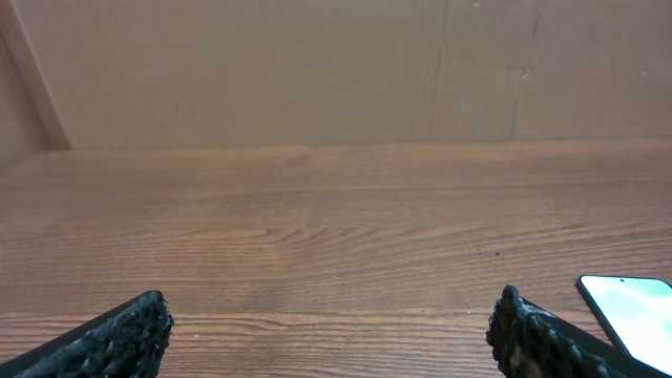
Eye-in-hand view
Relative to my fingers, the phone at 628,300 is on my right.
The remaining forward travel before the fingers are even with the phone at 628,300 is 0.151 m.
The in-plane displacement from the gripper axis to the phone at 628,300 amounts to 0.254 m to the right and 0.144 m down.
